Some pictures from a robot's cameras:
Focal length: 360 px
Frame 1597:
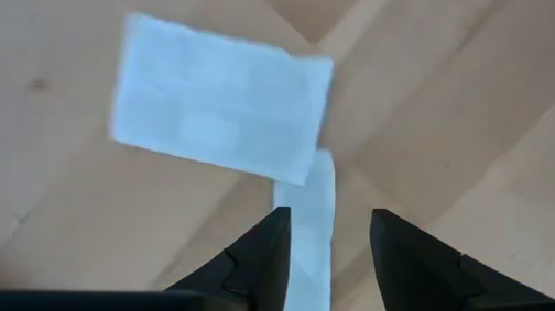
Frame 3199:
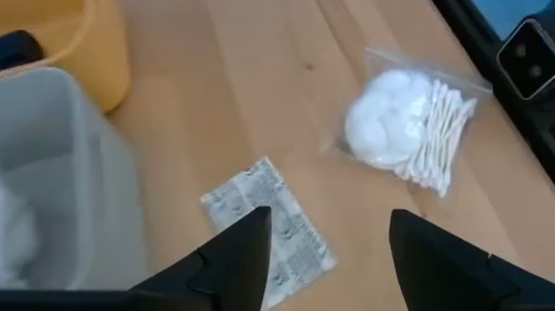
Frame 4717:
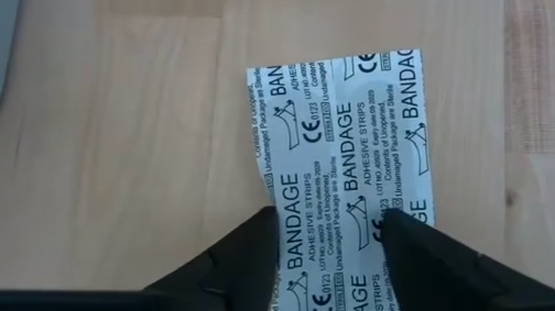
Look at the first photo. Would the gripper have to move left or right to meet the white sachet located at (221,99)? left
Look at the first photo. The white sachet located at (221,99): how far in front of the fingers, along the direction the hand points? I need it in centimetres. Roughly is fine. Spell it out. six centimetres
